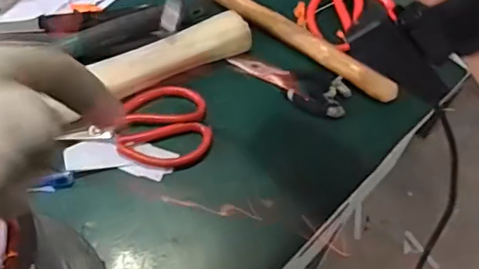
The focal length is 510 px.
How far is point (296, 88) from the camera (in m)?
0.522
